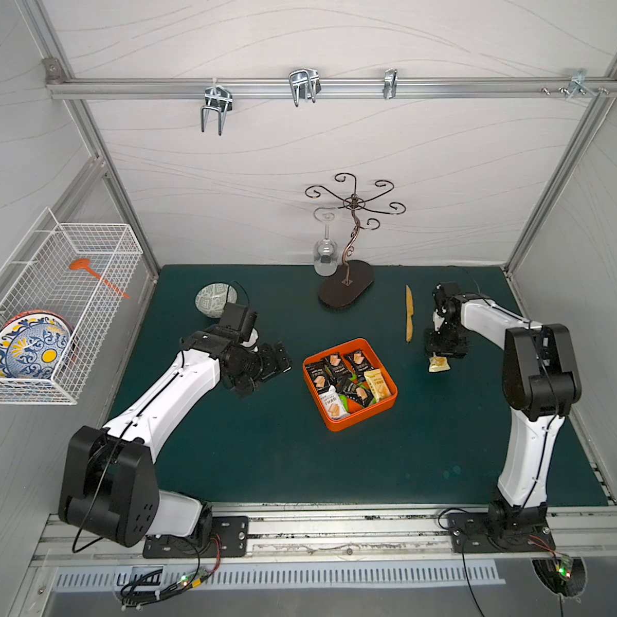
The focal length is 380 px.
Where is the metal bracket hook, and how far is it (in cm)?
(577, 83), 78.2 cm
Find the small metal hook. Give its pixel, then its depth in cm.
(389, 89), 79.4 cm
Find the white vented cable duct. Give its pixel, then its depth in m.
(90, 577), 0.710 m
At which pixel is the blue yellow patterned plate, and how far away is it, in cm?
(30, 345), 63.2 cm
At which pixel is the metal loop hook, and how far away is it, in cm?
(306, 81), 78.4 cm
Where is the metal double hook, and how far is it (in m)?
(217, 97), 0.800 m
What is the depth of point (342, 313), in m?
1.126
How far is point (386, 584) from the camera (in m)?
0.706
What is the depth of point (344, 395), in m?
0.921
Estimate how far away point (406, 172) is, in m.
1.016
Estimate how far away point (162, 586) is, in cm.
69.6
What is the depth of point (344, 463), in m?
0.854
